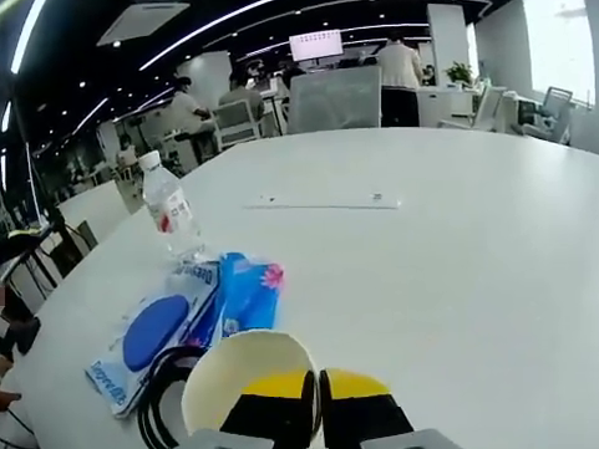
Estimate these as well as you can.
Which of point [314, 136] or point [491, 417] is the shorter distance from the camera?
Point [491, 417].
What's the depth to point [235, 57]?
504.5 centimetres.
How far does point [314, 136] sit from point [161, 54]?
543.9 centimetres.
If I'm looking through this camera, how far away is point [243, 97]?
288.4 centimetres.
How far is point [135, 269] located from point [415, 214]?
48.9 centimetres.
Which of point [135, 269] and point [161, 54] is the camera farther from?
Point [161, 54].
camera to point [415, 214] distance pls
36.8 centimetres.
